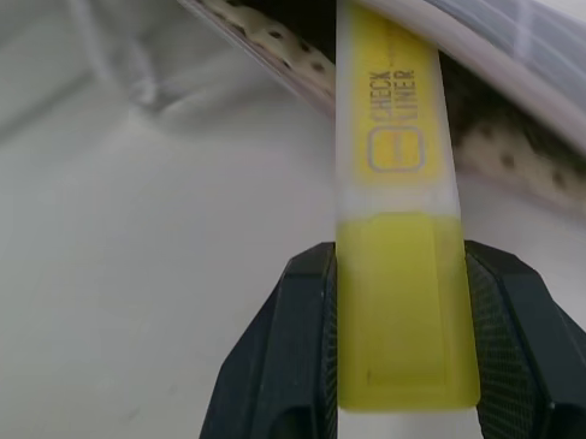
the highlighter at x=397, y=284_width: 2.4 centimeters.
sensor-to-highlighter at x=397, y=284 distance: 8.6 centimeters.
